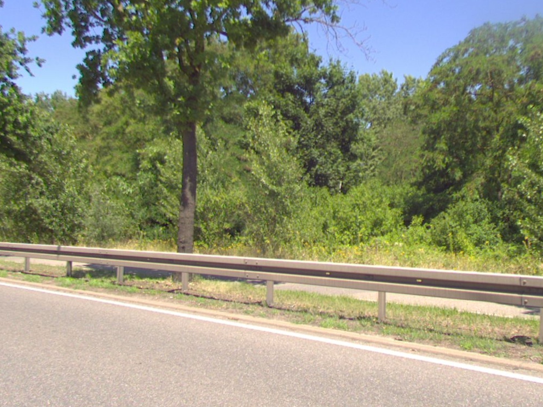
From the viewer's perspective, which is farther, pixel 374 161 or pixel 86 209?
pixel 374 161

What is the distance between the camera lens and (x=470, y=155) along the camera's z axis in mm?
25240

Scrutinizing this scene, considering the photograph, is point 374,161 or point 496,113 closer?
point 496,113

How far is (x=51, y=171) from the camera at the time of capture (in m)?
25.3

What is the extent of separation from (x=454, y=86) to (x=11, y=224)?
20.8m

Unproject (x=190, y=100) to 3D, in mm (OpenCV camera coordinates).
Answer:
(-1565, -1948, 10681)

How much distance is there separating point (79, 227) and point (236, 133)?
897 centimetres

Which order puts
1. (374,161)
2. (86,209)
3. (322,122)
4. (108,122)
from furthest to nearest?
(374,161)
(108,122)
(322,122)
(86,209)

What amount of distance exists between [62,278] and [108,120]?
2441 centimetres

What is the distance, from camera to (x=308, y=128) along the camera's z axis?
27.0m

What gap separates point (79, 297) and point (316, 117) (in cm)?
1958

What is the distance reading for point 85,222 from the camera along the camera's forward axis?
2415 centimetres

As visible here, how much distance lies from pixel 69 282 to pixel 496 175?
16604 millimetres

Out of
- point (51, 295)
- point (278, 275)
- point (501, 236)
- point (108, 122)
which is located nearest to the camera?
point (278, 275)

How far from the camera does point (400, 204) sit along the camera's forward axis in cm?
2351

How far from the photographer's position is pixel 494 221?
19.7 meters

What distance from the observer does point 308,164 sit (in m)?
27.3

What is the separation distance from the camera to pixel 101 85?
12.5 m

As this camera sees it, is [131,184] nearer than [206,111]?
No

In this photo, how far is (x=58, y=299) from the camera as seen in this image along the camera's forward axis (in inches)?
382

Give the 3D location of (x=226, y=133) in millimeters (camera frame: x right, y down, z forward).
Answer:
(-2317, -3569, 28701)

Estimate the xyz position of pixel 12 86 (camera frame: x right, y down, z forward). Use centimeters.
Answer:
(-940, -414, 2033)

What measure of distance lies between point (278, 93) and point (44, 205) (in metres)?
12.5
